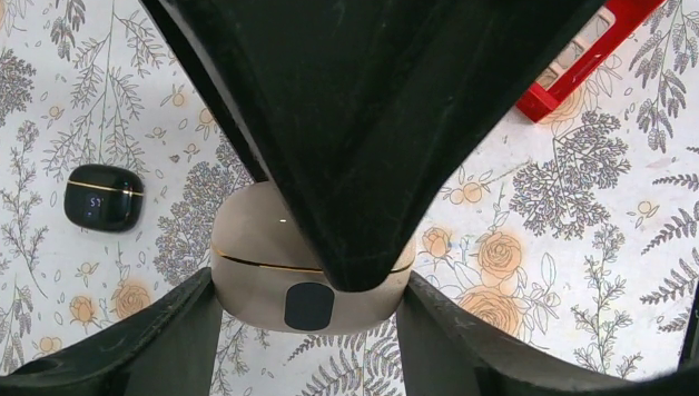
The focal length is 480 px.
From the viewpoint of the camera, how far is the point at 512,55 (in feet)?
0.248

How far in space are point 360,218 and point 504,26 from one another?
0.039 metres

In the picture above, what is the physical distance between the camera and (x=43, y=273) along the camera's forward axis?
1.077 ft

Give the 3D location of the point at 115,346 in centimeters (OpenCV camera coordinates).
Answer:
(-4.1, 2.6, 8.0)

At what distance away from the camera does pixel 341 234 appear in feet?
0.292

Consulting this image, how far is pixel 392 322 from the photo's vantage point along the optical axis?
30.8 centimetres

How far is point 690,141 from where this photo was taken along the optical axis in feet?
0.994

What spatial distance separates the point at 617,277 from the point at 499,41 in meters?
0.275

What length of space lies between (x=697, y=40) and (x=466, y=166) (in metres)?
0.155

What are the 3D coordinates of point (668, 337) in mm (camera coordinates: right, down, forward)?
(191, 84, 296)

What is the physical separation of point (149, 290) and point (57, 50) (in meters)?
0.190

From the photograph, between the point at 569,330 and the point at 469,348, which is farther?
the point at 569,330

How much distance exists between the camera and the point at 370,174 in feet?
0.277

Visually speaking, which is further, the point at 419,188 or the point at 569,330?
the point at 569,330

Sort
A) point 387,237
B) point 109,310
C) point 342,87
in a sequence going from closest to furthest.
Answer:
point 342,87, point 387,237, point 109,310

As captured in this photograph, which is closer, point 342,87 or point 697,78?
point 342,87

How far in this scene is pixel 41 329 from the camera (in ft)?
1.068

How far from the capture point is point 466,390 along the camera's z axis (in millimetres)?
78

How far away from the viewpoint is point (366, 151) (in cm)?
8.1

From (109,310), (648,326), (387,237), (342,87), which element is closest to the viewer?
(342,87)

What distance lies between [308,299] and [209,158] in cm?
22.8

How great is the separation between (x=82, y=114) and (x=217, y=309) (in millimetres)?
269

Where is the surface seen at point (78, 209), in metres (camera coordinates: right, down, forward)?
(-0.182, 0.008, 0.307)
